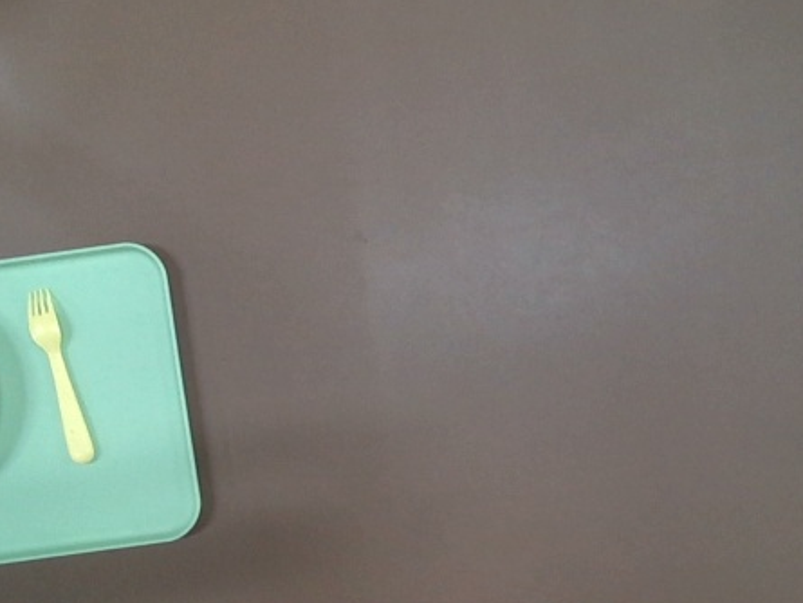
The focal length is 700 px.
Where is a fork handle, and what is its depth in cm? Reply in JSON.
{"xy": [78, 441], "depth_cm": 62.2}
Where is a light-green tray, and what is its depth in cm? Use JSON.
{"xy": [26, 504], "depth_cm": 62.8}
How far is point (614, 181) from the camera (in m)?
0.618
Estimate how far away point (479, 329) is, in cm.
62.5
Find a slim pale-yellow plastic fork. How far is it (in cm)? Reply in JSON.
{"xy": [42, 315], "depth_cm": 61.5}
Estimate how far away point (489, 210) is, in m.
0.619
